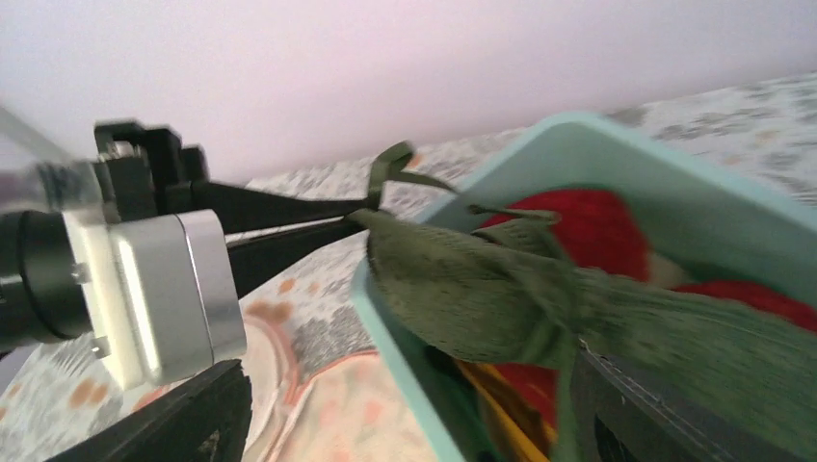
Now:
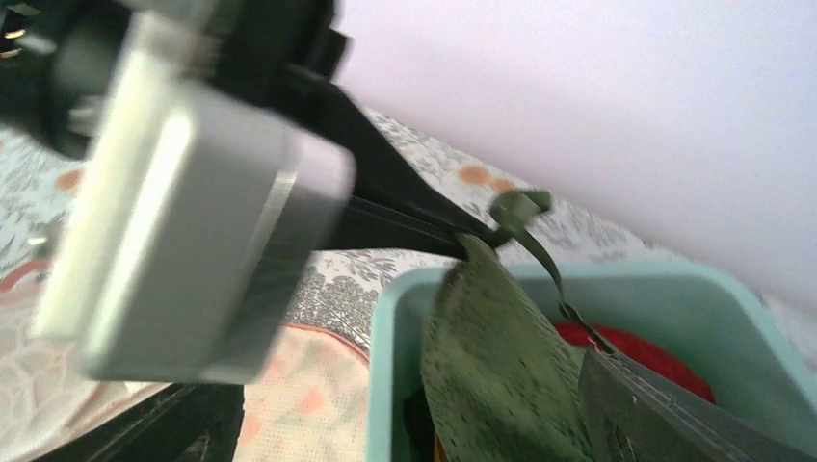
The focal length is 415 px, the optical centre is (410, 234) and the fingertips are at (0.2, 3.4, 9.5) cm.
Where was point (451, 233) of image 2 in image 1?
[344, 218]
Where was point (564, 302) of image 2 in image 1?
[471, 205]
